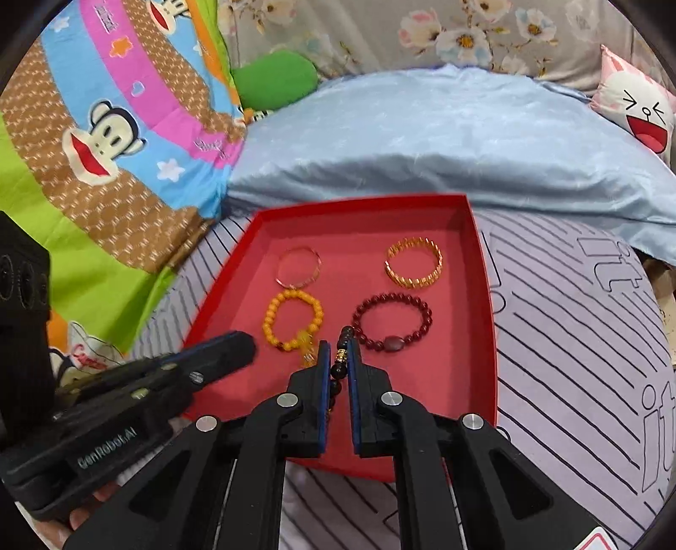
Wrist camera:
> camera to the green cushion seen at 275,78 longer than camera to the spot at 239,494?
Yes.
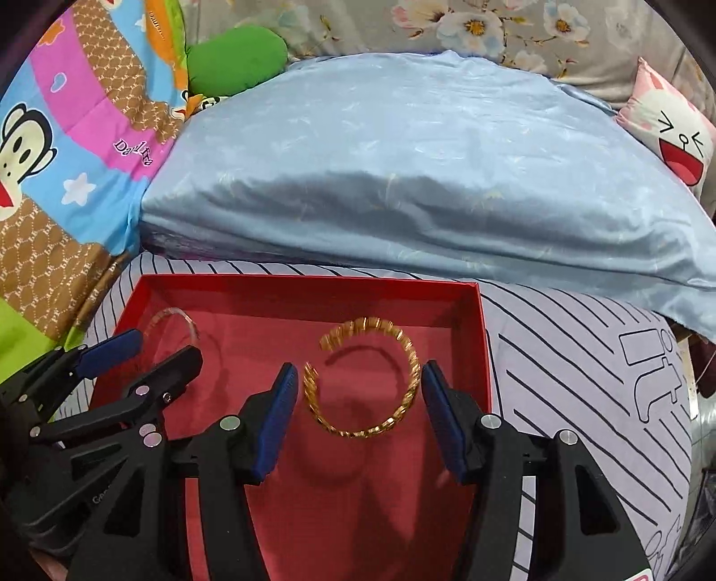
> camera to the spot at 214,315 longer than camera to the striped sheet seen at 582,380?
Yes.
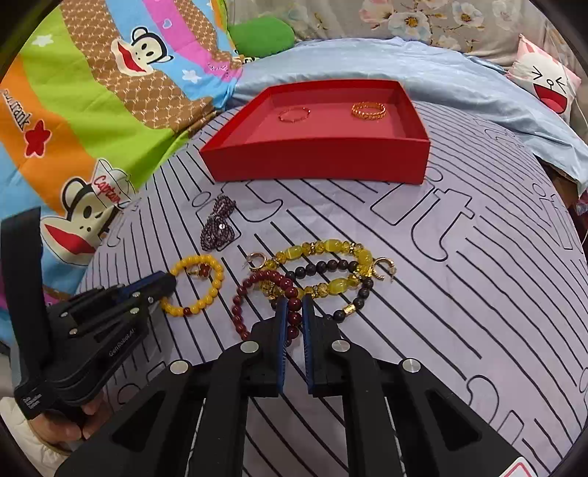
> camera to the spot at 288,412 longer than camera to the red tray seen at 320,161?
No.
